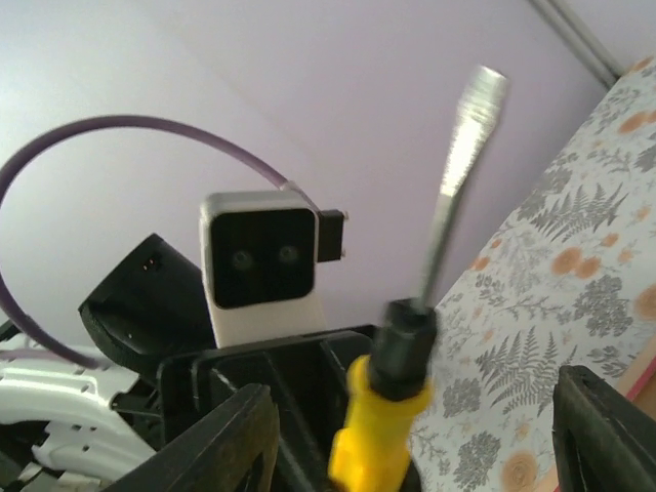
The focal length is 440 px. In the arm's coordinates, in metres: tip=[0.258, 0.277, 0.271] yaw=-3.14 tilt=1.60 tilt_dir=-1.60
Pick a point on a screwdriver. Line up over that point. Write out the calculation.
Screwdriver: at (390, 381)
Where the gripper would land: (396, 406)
Error right in the picture ≈ 0.005 m
Error up in the picture ≈ -0.002 m
Picture right, in the arm's axes = (cos(yaw), sin(yaw)) = (cos(-3.14), sin(-3.14)) = (-1.000, -0.002)
Picture up, in the arm's axes = (-sin(yaw), cos(yaw)) = (0.002, -1.000)
Move = error right × picture right + error up × picture up = 0.005 × (-1.000, -0.002) + (-0.002) × (0.002, -1.000) = (-0.005, 0.002) m
Goal = tip + move = (0.258, 0.277) + (-0.005, 0.002) = (0.253, 0.279) m
Distance to move = √((-0.005)² + 0.002²) = 0.005 m
Lined up before the move (within 0.02 m)? 0.005 < 0.02, so yes
